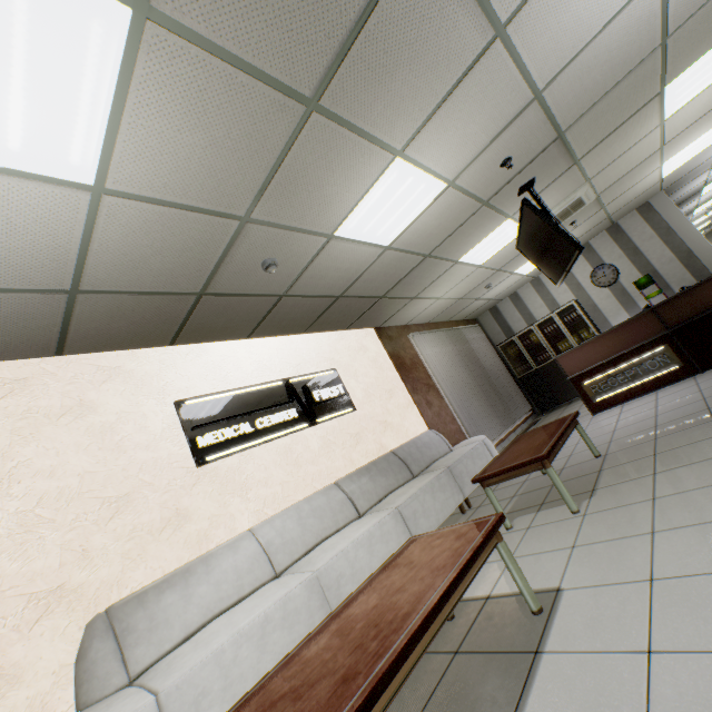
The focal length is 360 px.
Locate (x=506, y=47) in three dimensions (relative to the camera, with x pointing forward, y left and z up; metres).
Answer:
(2.60, -1.10, 2.25)

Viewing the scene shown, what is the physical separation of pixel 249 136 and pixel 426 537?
291 cm

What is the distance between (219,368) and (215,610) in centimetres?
247

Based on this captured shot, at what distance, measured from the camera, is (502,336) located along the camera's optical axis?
34.3 feet

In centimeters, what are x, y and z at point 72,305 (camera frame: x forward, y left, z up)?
(286, 228, 41)

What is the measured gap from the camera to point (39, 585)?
8.31 ft

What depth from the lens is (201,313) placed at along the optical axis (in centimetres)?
379

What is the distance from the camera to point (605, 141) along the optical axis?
459 centimetres

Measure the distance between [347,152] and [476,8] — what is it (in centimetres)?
115

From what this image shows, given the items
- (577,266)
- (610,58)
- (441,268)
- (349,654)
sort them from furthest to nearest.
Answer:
(577,266), (441,268), (610,58), (349,654)

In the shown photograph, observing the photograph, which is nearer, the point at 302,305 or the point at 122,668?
the point at 122,668

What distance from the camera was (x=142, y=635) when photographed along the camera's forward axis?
2.53m

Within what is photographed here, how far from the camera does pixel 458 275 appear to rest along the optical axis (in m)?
6.57

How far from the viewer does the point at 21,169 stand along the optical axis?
185 cm

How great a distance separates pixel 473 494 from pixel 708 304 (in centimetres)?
454

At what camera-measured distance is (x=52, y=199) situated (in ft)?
6.75

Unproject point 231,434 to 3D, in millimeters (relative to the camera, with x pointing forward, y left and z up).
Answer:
(3908, 1362, -861)

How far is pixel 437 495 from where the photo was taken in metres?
4.30

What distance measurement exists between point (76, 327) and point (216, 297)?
47.2 inches

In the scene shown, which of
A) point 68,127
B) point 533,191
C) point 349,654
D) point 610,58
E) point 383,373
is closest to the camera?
point 349,654

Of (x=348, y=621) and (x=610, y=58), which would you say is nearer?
(x=348, y=621)

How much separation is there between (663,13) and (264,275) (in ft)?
13.8

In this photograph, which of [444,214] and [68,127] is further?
[444,214]
